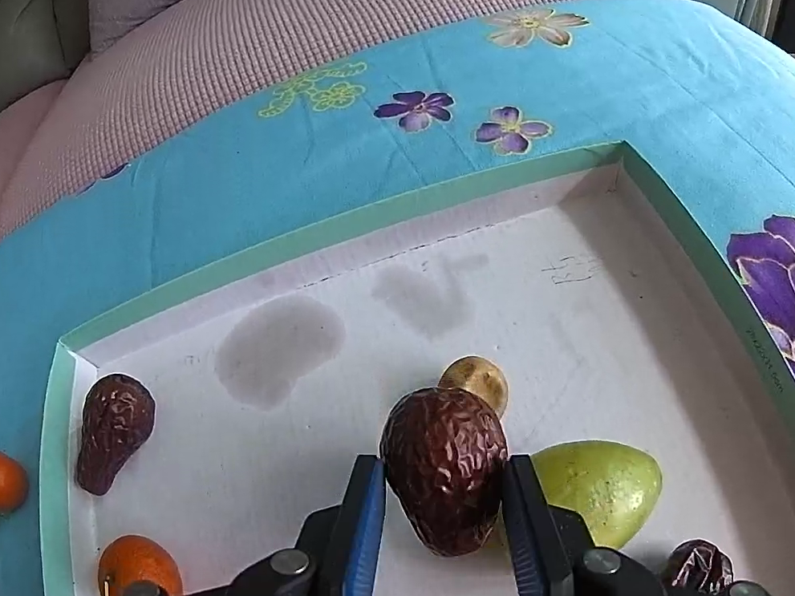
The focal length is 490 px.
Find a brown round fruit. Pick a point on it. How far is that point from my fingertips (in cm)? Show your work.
Where the fingertips would meet: at (442, 479), depth ≈ 12.9 cm
Brown round fruit: at (442, 449), depth ≈ 11.7 cm
Forward = object depth - fingertip depth = 11.7 - 12.9 = -1.2 cm
Right of the fingertips ≈ 0.0 cm
Down from the fingertips ≈ -1.1 cm
Straight-line distance = √(forward² + right² + down²) = √((-1.2)² + 0.0² + (-1.1)²) = 1.6 cm
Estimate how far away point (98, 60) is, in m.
0.481
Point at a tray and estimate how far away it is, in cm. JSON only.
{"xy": [273, 358], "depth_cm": 20.5}
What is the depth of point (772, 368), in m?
0.149
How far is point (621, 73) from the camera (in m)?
0.274
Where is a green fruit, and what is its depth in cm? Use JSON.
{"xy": [611, 485], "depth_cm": 12.9}
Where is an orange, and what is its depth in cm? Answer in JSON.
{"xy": [130, 557], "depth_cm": 14.2}
